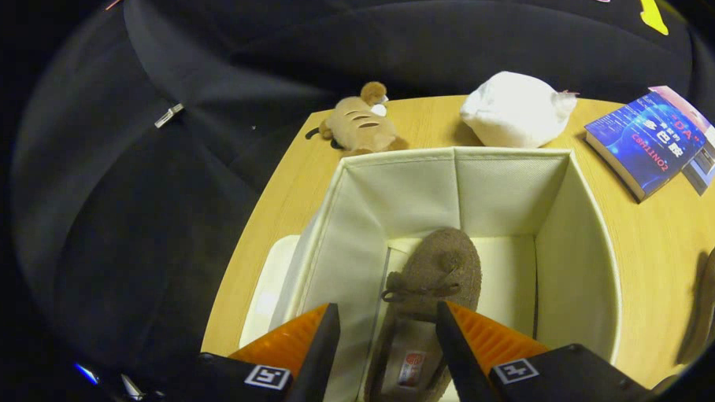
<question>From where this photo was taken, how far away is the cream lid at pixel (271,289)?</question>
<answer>~31.8 cm.</answer>
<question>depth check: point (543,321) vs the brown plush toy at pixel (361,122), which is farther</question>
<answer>The brown plush toy at pixel (361,122).</answer>
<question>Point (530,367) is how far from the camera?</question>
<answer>~5.2 cm.</answer>
